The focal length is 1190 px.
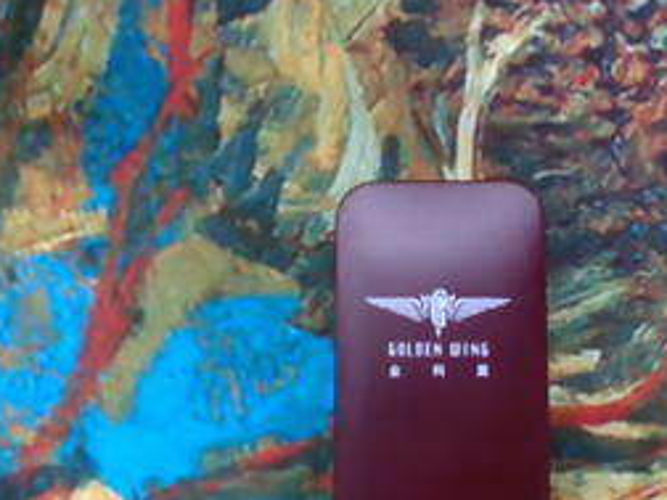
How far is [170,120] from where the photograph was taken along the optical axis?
11.66 inches

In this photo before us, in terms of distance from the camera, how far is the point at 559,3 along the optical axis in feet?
0.94

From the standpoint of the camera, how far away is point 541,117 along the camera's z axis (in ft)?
0.95

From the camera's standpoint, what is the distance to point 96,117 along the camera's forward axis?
0.30m

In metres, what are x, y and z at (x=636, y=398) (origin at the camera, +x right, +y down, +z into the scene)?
(0.074, 0.036, 0.288)

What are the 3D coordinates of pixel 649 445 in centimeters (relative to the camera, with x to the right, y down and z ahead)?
(7.8, 4.8, 28.7)

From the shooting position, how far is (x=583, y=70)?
28.8cm

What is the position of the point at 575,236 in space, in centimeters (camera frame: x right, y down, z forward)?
(5.9, -0.3, 28.9)

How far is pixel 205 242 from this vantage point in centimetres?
29.6

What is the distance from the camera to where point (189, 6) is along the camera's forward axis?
29.5 cm

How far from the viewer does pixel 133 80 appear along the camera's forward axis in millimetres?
296

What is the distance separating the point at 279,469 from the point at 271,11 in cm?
11.2

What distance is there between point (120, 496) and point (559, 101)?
144 mm

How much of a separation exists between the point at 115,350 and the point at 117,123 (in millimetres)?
55

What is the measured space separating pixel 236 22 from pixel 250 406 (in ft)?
0.31

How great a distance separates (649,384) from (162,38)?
146 millimetres

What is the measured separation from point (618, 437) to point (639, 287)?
0.123 ft

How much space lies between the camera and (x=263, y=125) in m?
0.29
